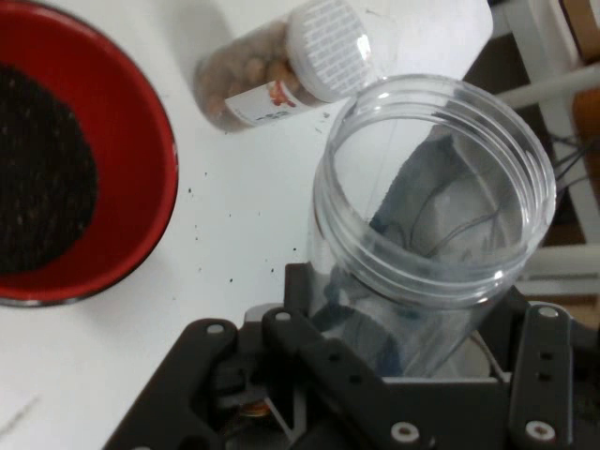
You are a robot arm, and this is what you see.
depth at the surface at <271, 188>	0.47 meters.
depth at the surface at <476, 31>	0.75 meters.
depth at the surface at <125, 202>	0.34 meters.
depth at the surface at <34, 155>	0.31 meters.
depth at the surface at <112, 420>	0.36 meters.
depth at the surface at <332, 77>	0.35 meters.
